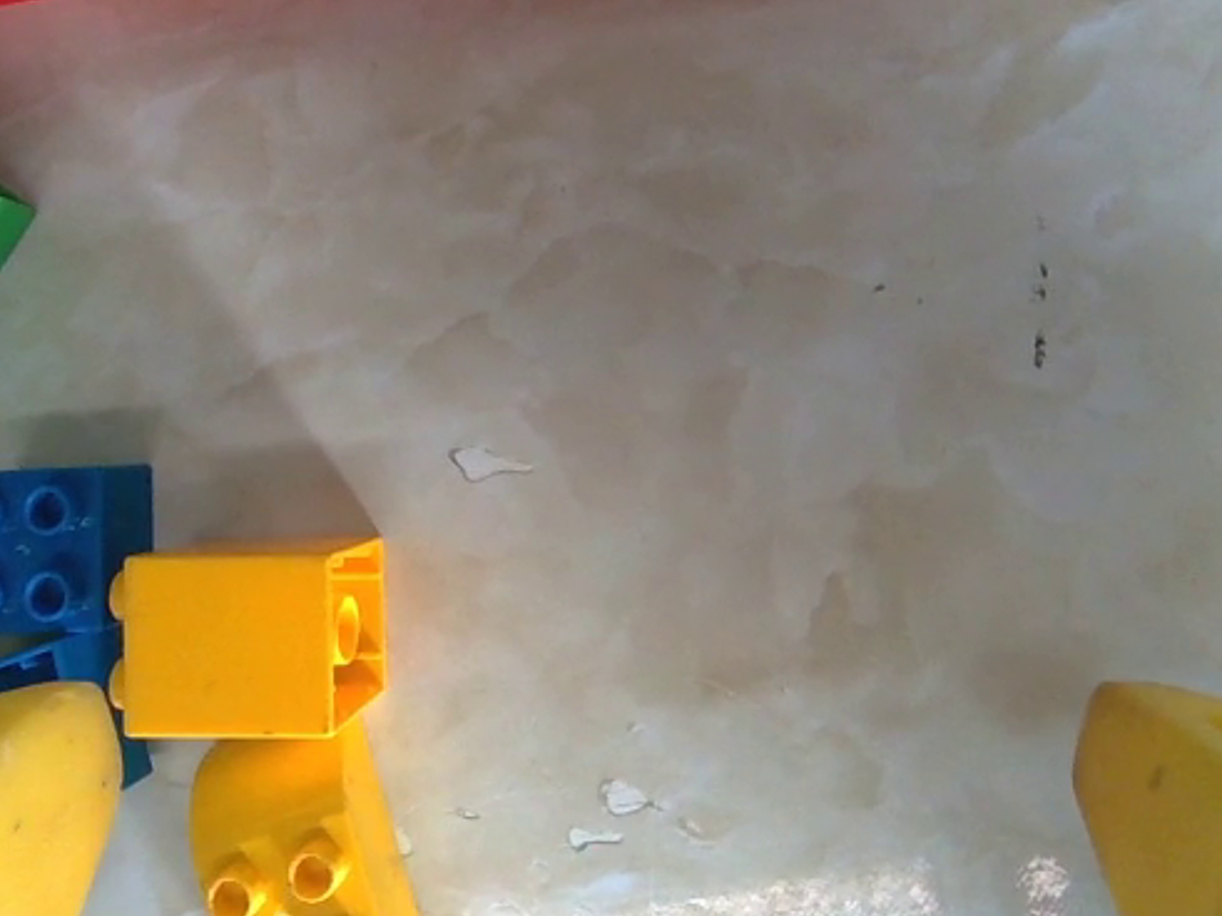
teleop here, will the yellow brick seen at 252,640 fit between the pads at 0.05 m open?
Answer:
yes
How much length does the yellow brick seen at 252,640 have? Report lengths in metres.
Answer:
0.049
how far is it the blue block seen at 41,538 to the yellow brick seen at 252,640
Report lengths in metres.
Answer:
0.053
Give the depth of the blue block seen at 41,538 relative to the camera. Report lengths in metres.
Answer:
0.189
